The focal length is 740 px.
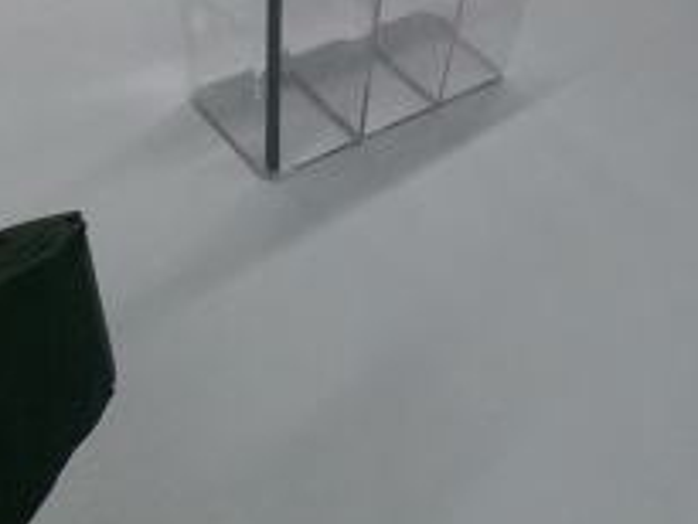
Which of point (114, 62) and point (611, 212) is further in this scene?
point (114, 62)

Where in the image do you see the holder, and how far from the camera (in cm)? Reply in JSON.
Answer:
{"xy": [372, 25], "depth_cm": 25.2}

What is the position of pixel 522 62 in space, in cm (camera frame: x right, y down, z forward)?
(8.1, -9.2, 34.3)

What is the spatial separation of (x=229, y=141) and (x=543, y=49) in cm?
16.1

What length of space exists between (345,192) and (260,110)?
0.143 feet

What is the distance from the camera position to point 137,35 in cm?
32.9

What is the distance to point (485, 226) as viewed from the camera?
10.73 inches

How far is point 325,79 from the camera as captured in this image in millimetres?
257

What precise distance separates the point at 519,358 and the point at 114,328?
127 mm

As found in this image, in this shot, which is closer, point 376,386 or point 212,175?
point 376,386

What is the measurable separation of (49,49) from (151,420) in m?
0.180

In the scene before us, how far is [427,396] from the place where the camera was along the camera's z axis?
0.223 m

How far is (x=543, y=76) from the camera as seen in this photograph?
0.337 metres

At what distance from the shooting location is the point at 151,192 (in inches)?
10.62

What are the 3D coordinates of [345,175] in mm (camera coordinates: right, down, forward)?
(0, -32, 284)

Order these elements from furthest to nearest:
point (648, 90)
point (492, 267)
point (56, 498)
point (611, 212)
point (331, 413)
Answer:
1. point (648, 90)
2. point (611, 212)
3. point (492, 267)
4. point (331, 413)
5. point (56, 498)

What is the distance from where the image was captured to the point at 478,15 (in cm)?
28.6

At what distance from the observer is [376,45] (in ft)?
0.856
